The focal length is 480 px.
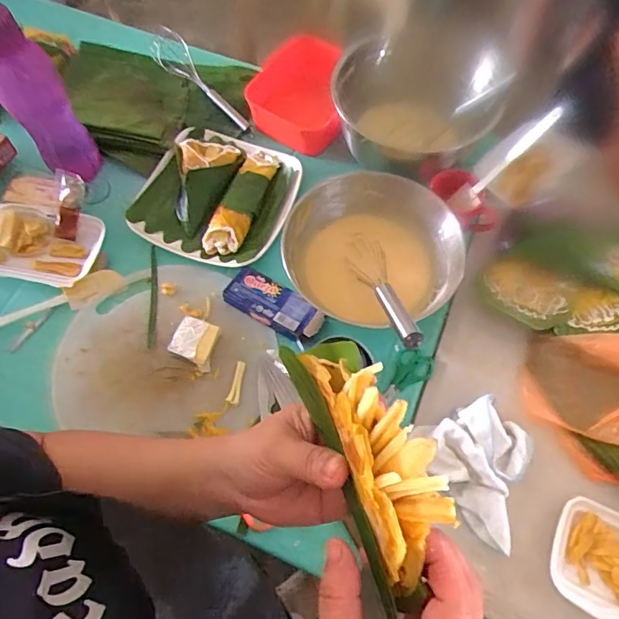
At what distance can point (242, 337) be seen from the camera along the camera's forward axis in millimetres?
702

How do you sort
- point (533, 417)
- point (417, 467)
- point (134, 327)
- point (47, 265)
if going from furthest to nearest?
1. point (47, 265)
2. point (134, 327)
3. point (533, 417)
4. point (417, 467)

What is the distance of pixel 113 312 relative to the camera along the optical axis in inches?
29.02

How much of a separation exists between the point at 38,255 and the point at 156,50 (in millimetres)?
527

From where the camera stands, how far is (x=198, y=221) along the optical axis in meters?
0.800

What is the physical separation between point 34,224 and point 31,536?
69.8 centimetres

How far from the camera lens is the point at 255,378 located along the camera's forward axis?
68.6cm

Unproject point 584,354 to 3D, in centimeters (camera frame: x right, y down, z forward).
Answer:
(35.6, 5.8, 62.7)

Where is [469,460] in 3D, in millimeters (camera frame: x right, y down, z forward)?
(192, 181, 580)

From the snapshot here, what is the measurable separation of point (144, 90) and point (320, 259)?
59.5cm

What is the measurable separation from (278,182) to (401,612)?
680 millimetres

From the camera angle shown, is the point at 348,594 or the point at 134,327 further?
the point at 134,327

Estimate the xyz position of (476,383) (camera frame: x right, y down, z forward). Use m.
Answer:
(0.224, 0.100, 0.651)

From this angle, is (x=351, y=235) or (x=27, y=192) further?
(x=27, y=192)

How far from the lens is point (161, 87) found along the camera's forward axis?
1.046m

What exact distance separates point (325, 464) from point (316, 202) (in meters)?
0.525

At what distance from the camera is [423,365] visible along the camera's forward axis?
67.7 cm

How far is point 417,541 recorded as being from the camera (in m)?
0.239

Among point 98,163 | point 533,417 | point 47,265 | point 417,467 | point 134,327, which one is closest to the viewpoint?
point 417,467

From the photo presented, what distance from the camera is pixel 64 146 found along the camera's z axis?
0.796 meters

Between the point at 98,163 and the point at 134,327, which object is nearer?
the point at 134,327

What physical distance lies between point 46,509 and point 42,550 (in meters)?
0.031

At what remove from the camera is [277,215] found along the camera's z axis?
76.6cm
